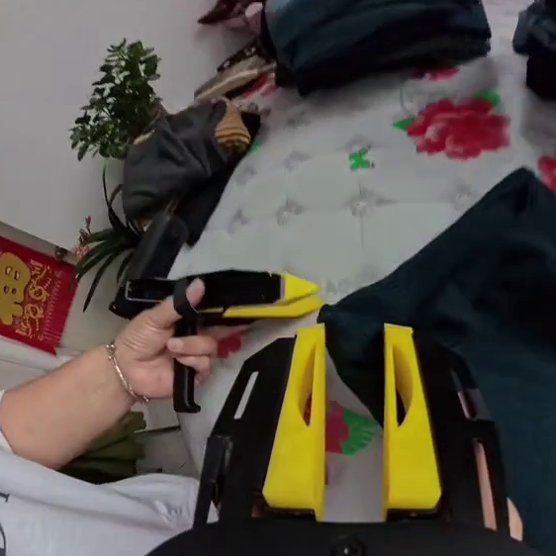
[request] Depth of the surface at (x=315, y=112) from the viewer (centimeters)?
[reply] I'd estimate 49.4 centimeters.
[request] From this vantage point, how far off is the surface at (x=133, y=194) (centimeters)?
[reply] 57.7 centimeters from the camera.
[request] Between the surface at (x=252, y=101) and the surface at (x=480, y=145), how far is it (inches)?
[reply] ~26.9 inches
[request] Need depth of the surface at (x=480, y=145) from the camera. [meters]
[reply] 0.250 meters, roughly.
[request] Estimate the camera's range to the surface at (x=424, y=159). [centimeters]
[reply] 28.9 centimeters, roughly.
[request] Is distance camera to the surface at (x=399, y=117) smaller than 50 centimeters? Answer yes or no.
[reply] yes
